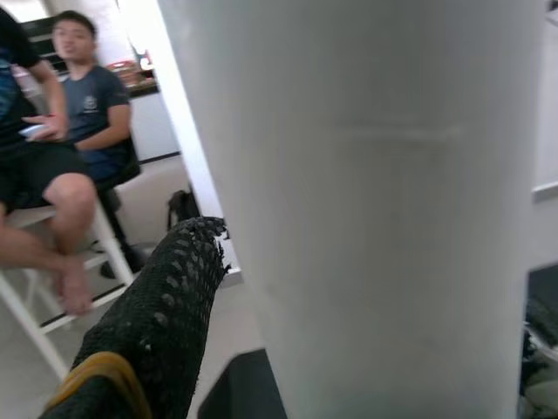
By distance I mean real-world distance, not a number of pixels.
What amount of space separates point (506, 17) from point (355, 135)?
0.065 feet

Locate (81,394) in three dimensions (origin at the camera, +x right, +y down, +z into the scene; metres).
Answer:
(-0.030, 0.030, 0.054)

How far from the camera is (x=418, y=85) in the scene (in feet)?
0.115

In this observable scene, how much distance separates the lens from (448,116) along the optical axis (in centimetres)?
3.6

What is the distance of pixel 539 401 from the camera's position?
7.1cm

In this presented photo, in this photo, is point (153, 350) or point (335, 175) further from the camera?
point (153, 350)

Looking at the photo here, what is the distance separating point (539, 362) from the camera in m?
0.064

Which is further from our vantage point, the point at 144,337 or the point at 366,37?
the point at 144,337

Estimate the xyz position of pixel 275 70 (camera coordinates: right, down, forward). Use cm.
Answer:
(0.0, -1.4, 3.7)

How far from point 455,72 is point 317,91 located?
0.014 m

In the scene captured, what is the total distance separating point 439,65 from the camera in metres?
0.035

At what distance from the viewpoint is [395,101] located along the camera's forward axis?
0.035m

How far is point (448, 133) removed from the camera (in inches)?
1.41

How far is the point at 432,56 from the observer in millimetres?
34

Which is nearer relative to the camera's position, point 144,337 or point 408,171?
point 408,171

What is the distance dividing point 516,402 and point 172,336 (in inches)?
2.57

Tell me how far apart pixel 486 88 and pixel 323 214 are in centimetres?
2.2

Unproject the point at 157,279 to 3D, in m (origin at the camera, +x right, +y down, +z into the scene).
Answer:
(-0.023, 0.014, 0.066)

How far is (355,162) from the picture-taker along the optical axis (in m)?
0.036

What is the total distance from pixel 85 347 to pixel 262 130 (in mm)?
51

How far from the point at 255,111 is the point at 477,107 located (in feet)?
0.077
